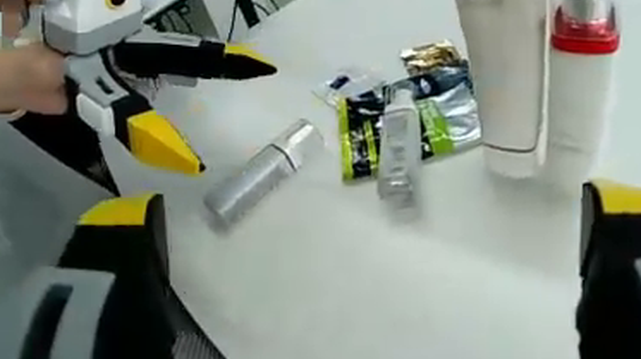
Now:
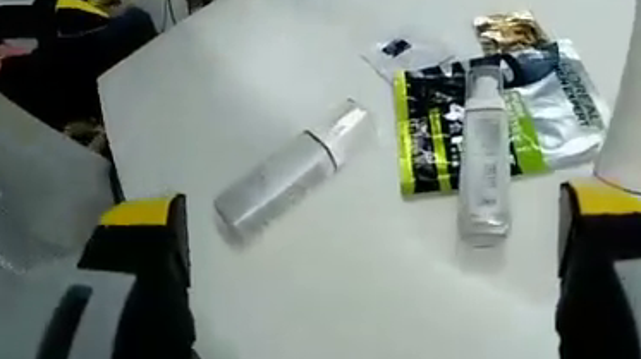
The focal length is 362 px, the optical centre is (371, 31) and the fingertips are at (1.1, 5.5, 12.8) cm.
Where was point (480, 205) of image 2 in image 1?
[390, 173]
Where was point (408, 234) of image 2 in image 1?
[349, 208]
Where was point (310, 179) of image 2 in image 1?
[274, 177]
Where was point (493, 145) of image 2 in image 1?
[402, 133]
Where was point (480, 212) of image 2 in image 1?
[390, 177]
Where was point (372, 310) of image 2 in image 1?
[325, 264]
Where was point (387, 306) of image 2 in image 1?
[336, 260]
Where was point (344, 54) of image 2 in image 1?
[299, 91]
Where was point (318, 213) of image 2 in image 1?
[283, 203]
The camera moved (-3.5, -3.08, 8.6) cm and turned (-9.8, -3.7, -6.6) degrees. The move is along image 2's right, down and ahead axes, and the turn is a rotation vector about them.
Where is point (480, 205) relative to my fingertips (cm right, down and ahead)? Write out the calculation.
In image 1: (390, 173)
Lens distortion: too large to triangulate
Depth ≈ 16.4 cm
Right of the camera ≈ 5.6 cm
Down from the camera ≈ 8.9 cm
Offset = (right, down, depth) - fingertips = (5.6, 8.9, 16.4) - (1.1, 5.5, 12.8) = (4.5, 3.4, 3.6) cm
Between the fingers? no
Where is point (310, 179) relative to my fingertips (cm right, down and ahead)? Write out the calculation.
In image 1: (274, 177)
Lens distortion: large, but it mostly cancels out here
Corrected for the turn = (274, 177) rotated by (9.8, 3.7, 6.6) degrees = (291, 98)
Disparity in y = 98 - 179 = -81 px
Pixels from centre = 98 - 31 = 67 px
Depth = (focal length · move down - pixels from centre · move ahead) / disparity = (362 · (-3.08) - 67 · 8.6) / (-81) = (-1114.96 - 576.2) / (-81) = -1691.16 / (-81) = 20.9 cm
Right of the camera ≈ -3.8 cm
Down from the camera ≈ 9.2 cm
Offset = (right, down, depth) - fingertips = (-3.8, 9.2, 20.9) - (1.1, 5.5, 12.8) = (-4.9, 3.7, 8.1) cm
Between the fingers? no
